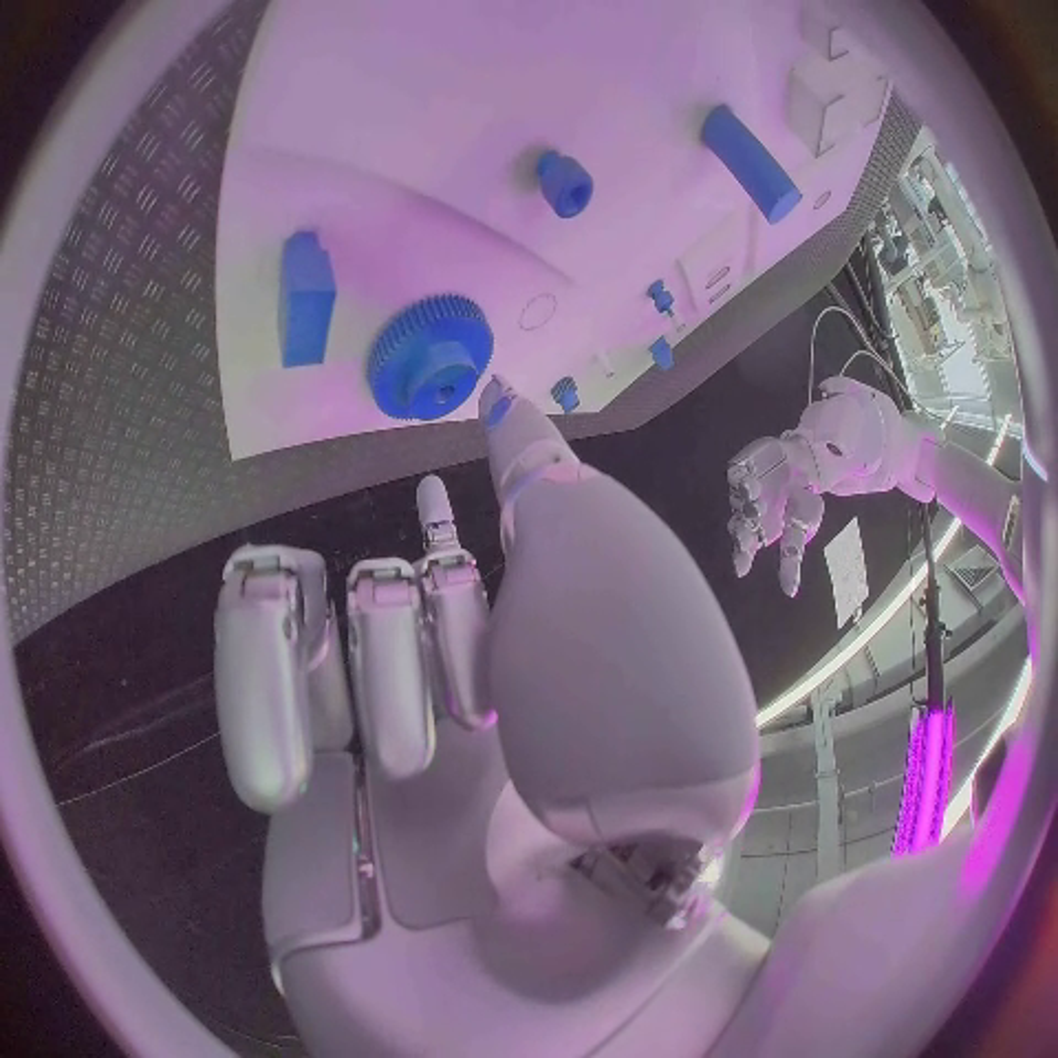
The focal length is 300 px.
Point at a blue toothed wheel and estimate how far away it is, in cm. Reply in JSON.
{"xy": [430, 353], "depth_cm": 10.9}
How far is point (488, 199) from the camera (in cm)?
6.7
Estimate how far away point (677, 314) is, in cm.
21.2
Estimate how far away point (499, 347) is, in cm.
15.8
